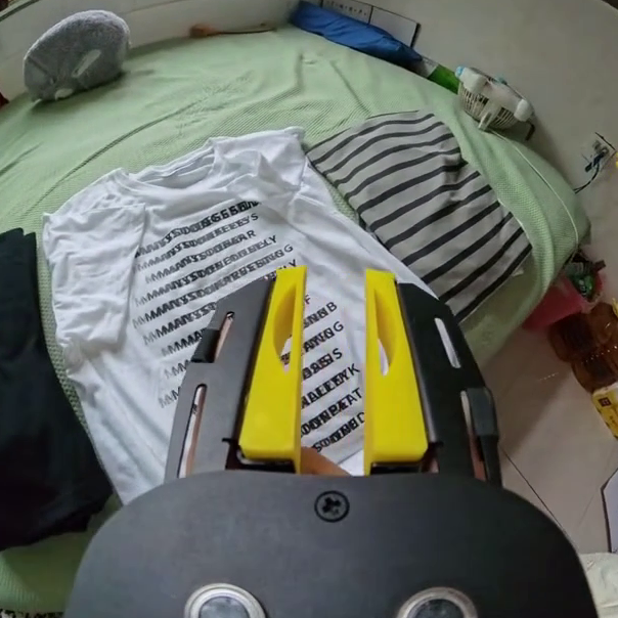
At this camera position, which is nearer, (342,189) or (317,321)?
(317,321)

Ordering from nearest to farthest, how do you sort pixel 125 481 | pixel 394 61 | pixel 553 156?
1. pixel 125 481
2. pixel 553 156
3. pixel 394 61

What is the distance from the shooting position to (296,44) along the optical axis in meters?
1.14

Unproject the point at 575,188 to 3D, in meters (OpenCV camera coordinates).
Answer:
(1.179, -0.520, 0.850)

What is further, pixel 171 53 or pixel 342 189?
pixel 171 53

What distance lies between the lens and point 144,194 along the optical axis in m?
0.54

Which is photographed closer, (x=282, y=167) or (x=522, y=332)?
(x=282, y=167)

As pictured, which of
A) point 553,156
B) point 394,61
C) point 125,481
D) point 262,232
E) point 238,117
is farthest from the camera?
point 394,61

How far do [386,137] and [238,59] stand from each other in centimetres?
98.5

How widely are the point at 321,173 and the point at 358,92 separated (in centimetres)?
57.9

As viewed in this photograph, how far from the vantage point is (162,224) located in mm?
530

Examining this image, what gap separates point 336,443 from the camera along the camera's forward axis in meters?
0.41

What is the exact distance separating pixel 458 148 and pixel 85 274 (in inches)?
34.96

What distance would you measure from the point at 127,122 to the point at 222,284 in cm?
74.4

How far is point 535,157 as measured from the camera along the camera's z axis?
2.719 feet

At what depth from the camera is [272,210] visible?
56.3 cm

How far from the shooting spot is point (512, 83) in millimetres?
874

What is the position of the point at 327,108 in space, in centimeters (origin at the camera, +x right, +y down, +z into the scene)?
(4.8, -63.2, 77.5)

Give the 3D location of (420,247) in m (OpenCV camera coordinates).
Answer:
(0.204, -0.113, 0.494)

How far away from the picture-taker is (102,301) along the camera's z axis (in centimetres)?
43.7

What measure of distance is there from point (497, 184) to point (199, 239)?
0.83 meters

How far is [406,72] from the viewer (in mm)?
1086

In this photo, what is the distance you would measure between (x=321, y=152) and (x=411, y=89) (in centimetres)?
77.6
